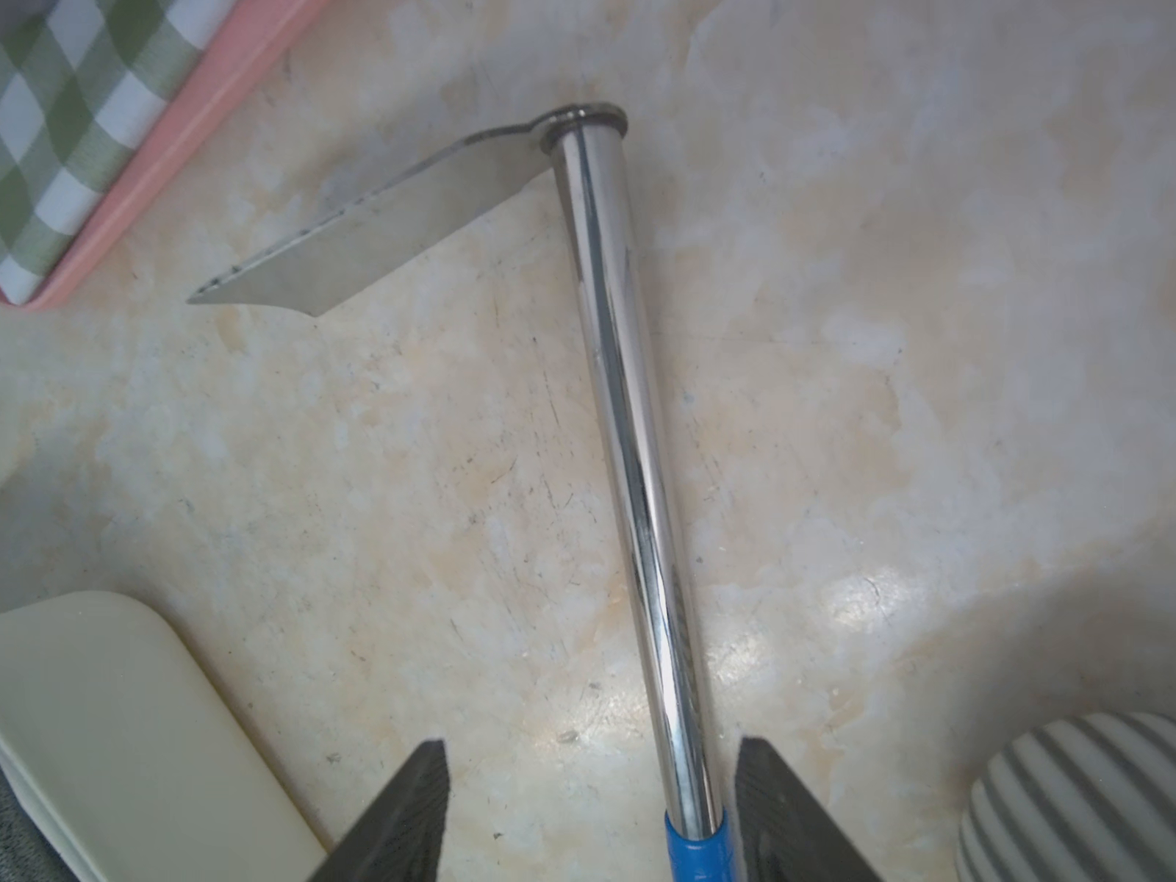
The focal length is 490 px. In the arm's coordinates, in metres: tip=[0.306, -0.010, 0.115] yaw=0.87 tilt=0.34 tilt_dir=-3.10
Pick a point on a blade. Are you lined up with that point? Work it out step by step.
Blade: pixel (318, 267)
Spot straight below the gripper: (654, 568)
Gap right in the image ≈ -0.119 m
Gap up in the image ≈ 0.095 m
Image right, in the arm's axes = (cos(yaw), sin(yaw)) = (cos(0.87), sin(0.87)) = (0.645, 0.764)
Image up, in the arm's axes = (-sin(yaw), cos(yaw)) = (-0.764, 0.645)
Move = gap right × image right + gap up × image up = -0.119 × (0.645, 0.764) + 0.095 × (-0.764, 0.645) = (-0.149, -0.030) m
New position = tip + move = (0.306, -0.010) + (-0.149, -0.030) = (0.157, -0.040) m
Distance to move = √((-0.149)² + (-0.030)²) = 0.152 m
Lined up (within 0.02 m)? 0.152 ≥ 0.02, so no
